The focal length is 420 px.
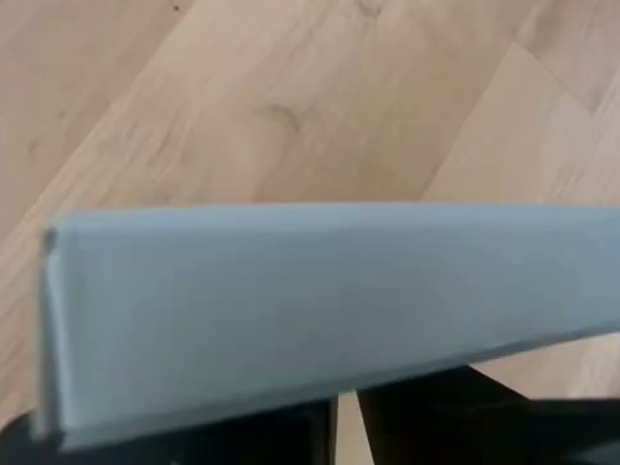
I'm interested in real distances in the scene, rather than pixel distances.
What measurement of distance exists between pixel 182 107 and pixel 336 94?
4.8 cm

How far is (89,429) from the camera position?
3.5cm

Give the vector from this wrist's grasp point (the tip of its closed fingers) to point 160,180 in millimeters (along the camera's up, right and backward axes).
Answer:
(35, -49, -5)

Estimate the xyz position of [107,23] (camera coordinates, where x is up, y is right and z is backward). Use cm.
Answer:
(5.7, -5.5, -11.2)

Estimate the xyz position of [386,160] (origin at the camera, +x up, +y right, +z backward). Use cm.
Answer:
(2.3, 2.5, -13.7)

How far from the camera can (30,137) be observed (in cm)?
10.5

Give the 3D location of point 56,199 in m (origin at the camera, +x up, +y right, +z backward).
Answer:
(0.009, -0.066, -0.107)

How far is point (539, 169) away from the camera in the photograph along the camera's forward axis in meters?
0.157

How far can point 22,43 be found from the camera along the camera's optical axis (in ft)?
0.346

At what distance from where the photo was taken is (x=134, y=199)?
0.113m

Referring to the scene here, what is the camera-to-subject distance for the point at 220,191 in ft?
0.393

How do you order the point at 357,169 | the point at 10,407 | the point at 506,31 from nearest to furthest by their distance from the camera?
the point at 10,407, the point at 357,169, the point at 506,31

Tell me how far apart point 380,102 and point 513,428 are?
0.383 ft

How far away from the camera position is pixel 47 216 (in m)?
0.106

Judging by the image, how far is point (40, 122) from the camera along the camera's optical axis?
0.106m

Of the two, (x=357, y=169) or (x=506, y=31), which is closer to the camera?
(x=357, y=169)

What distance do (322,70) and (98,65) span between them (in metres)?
0.064

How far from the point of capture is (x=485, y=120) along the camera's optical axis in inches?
5.91

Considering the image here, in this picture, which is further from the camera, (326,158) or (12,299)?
(326,158)

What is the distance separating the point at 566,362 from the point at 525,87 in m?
0.104

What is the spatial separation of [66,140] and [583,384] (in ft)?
0.636

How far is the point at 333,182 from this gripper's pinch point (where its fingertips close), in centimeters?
4.2

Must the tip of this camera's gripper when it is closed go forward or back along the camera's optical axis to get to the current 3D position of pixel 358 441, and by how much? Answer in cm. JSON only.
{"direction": "forward", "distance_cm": 2.0}

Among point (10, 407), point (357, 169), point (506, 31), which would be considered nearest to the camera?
point (10, 407)

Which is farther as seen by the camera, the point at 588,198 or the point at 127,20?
the point at 588,198

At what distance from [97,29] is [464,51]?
118 mm

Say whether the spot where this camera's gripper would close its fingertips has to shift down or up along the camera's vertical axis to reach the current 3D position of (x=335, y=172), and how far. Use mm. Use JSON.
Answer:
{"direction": "up", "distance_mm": 39}
